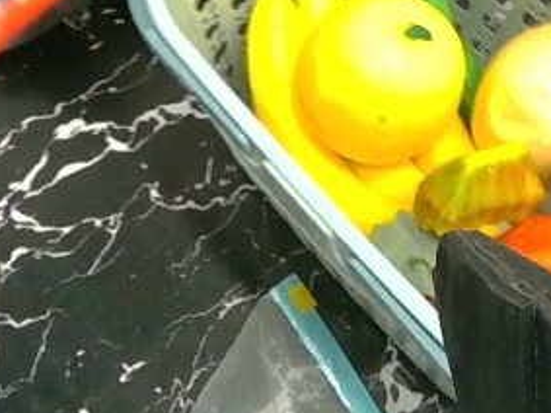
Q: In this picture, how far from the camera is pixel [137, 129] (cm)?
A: Approximately 48.7 cm
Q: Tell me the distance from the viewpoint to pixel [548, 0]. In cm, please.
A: Approximately 39.4 cm
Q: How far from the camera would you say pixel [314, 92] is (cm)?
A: Approximately 35.4 cm
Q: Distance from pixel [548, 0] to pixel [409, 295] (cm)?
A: Approximately 20.9 cm
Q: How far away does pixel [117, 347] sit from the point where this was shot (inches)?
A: Approximately 17.3 in
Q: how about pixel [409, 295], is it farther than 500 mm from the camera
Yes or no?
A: No
